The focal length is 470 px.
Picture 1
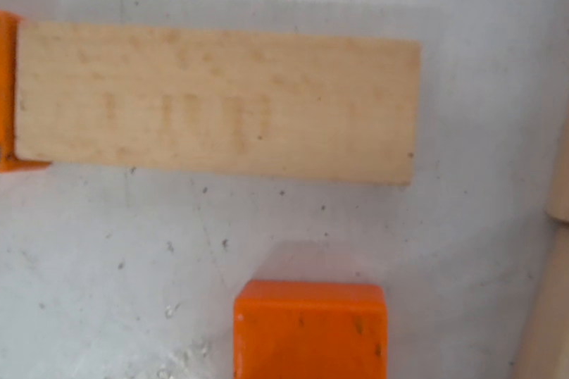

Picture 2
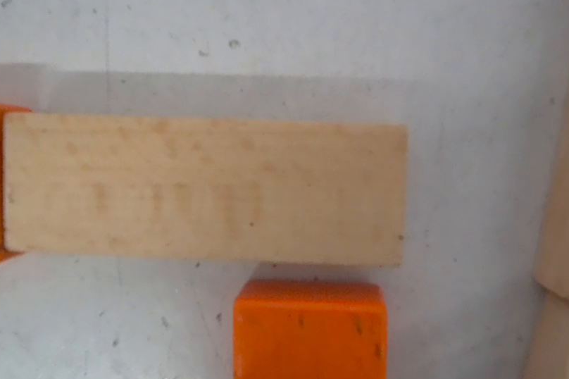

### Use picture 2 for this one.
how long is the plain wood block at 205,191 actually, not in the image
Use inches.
3.0

